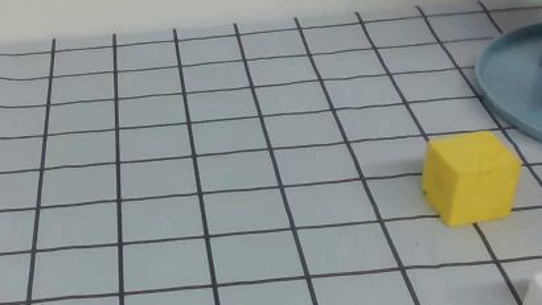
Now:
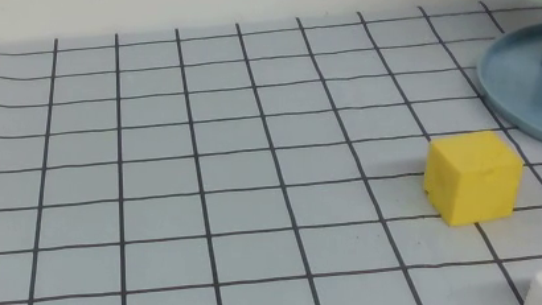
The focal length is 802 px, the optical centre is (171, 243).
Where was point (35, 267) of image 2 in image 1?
[32, 268]
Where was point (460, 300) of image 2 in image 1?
[459, 301]
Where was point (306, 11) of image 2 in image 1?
[303, 11]
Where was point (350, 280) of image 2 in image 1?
[349, 281]
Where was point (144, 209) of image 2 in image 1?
[142, 209]
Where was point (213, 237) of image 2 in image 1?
[211, 237]
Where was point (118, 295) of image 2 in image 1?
[116, 296]
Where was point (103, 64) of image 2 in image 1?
[101, 64]
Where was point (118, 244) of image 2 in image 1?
[116, 245]
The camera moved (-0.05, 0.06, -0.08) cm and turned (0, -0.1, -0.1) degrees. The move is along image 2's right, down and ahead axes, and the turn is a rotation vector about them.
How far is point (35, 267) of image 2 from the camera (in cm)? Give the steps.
Same point in image 1: (32, 268)
Lens distortion: small
Corrected for the turn = (32, 268) rotated by (0, 0.1, 0.1) degrees = (33, 268)
Shift in x = 33 - 35 = -2 px, too small to triangulate
Estimated depth ~ 47.8 cm
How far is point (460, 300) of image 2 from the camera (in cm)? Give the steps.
Same point in image 1: (459, 301)
Lens distortion: small
Corrected for the turn = (459, 301) rotated by (0, 0.1, 0.1) degrees = (460, 302)
Shift in y = 302 - 300 = 2 px, too small to triangulate
Estimated depth ~ 43.7 cm
